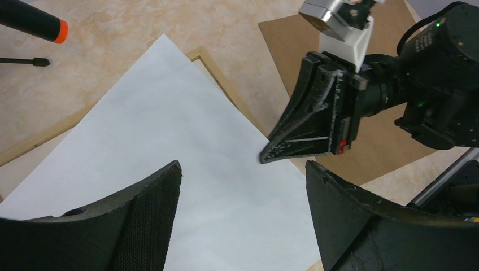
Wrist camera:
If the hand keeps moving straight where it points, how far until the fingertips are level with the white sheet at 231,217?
That'd be 74 mm.
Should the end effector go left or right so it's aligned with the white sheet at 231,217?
Going by the photo, left.
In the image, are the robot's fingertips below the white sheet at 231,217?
No.
